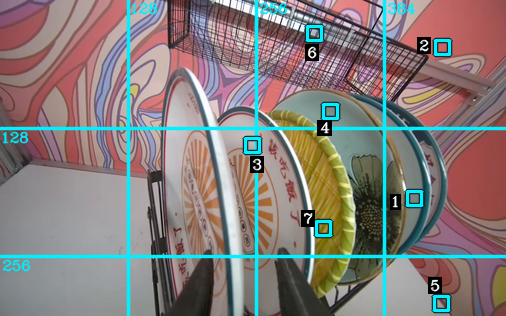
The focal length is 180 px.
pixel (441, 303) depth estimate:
513 millimetres
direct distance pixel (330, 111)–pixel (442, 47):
515 millimetres
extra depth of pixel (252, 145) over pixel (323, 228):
22 millimetres
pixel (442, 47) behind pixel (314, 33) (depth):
72 millimetres
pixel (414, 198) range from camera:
156 millimetres
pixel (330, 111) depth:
174 millimetres
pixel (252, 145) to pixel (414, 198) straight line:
149 millimetres
